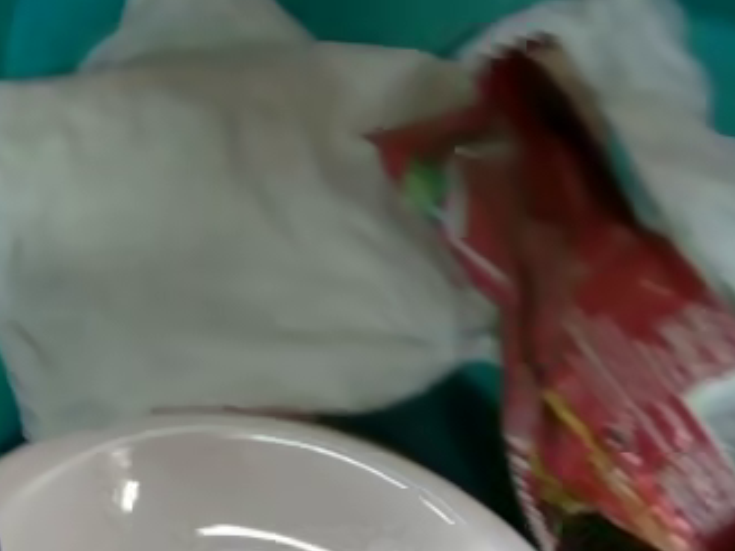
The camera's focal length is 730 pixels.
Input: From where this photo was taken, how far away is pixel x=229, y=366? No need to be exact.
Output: 16 cm.
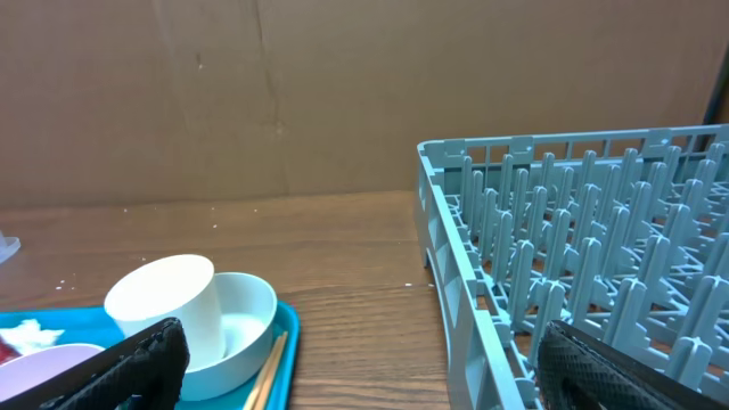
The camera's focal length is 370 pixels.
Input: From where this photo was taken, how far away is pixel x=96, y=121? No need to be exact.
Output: 60 cm.
